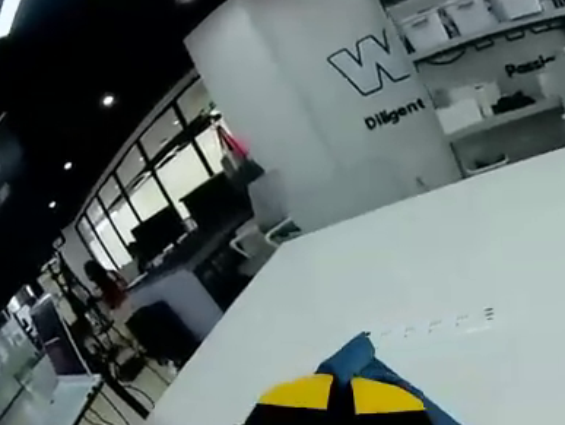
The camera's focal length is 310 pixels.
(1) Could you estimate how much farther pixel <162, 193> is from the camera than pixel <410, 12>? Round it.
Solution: Approximately 2.5 m
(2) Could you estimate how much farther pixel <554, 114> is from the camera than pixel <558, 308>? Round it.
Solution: Approximately 1.2 m
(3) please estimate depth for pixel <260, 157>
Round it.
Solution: Approximately 2.7 m
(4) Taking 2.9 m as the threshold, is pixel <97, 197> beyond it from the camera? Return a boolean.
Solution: True
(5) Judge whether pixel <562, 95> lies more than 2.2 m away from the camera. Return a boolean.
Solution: False
